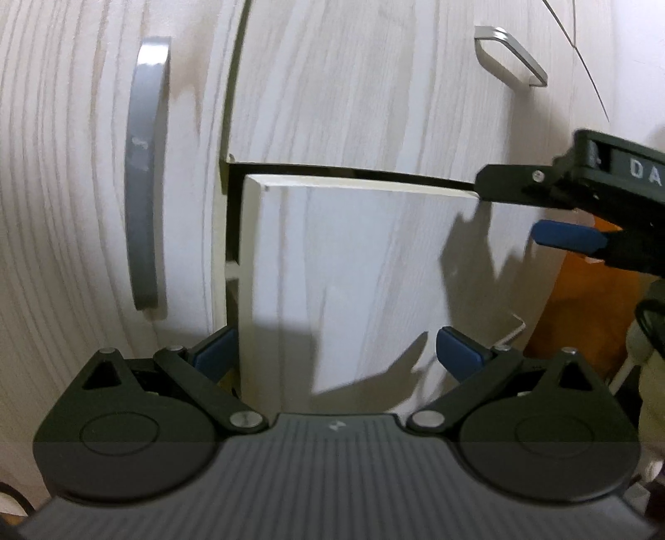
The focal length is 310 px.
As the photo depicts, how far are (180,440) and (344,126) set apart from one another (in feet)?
0.495

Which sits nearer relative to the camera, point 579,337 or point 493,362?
point 493,362

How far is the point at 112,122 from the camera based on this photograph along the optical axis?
97 mm

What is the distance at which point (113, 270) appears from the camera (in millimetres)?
126

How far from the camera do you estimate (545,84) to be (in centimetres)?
18.9

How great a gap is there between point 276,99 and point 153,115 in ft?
0.185

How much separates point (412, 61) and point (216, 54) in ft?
0.359

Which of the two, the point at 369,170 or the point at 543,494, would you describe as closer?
the point at 543,494

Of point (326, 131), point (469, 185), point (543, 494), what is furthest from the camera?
point (469, 185)

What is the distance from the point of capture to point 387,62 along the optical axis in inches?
5.39

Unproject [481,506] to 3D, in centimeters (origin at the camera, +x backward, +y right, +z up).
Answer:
(-3.8, 2.5, -3.9)

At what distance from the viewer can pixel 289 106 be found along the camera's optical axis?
128mm

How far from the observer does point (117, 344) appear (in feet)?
0.473

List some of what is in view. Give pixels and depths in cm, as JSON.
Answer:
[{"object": "grey ribbed housing", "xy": [335, 461], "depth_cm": 5.2}]

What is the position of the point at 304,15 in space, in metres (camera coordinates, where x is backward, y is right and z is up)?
(-0.106, -0.016, 0.123)

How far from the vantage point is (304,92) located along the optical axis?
0.416 feet

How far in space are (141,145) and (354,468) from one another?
0.415 feet

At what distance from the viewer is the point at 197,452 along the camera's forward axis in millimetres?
50
